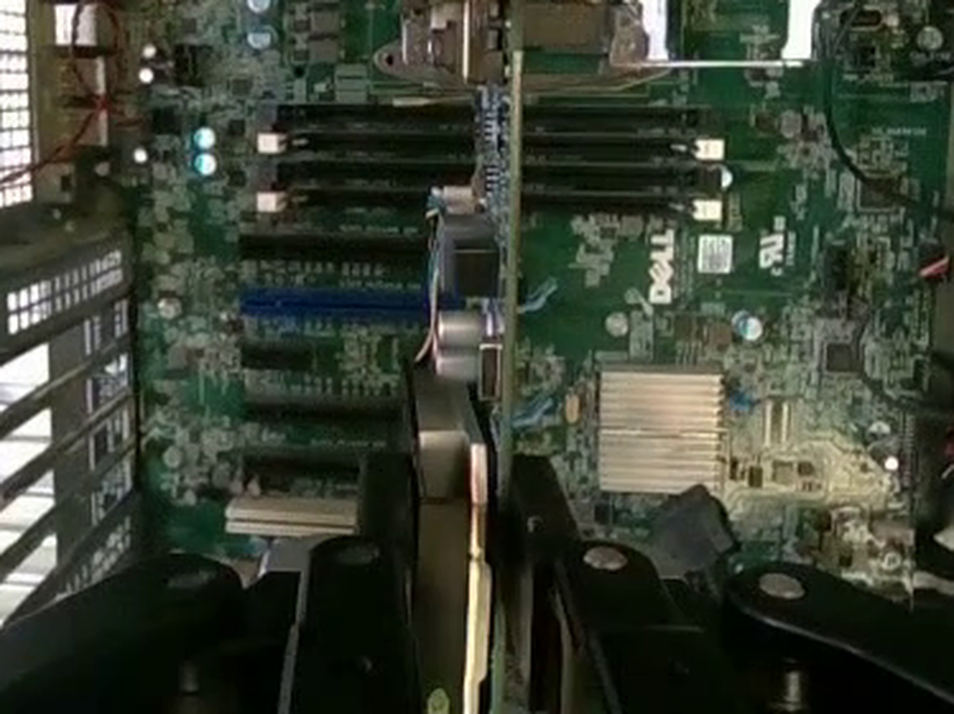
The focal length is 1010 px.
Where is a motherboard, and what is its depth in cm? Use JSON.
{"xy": [715, 314], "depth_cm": 35.0}
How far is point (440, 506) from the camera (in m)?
0.141
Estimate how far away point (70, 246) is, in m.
0.324
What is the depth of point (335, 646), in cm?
9.2
